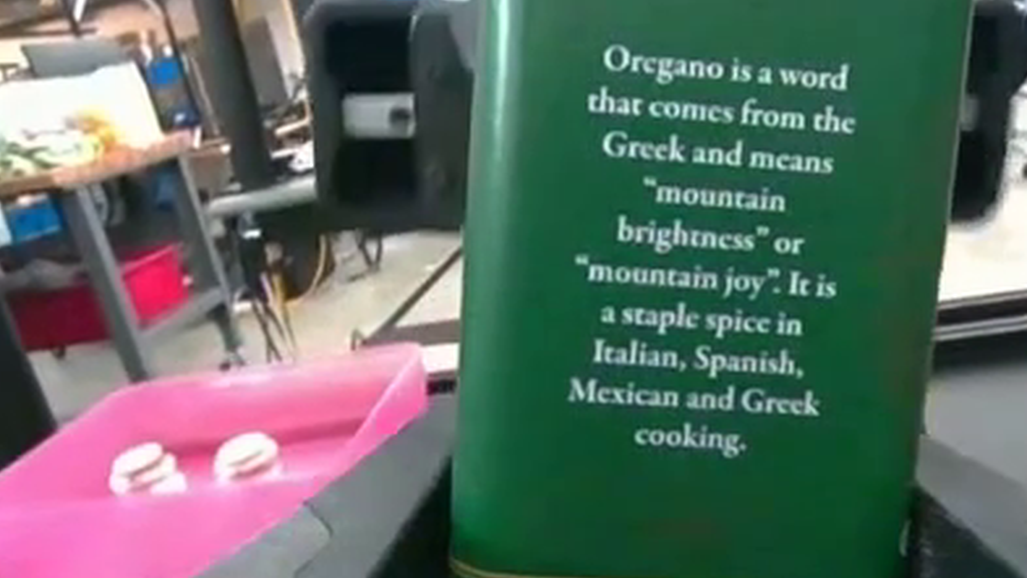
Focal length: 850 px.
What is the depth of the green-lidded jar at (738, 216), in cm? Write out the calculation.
Actual size ≈ 4.2 cm
Opposite edges: (470, 200), (945, 230)
Size in pixels = √((945 − 470)² + (230 − 200)²) = 476 px
Depth = focal length × actual size ÷ size in pixels = 850 × 4.2 ÷ 476 = 7.5 cm
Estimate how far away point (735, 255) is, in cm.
7.3
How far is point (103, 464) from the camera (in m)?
0.610
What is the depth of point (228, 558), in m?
0.065
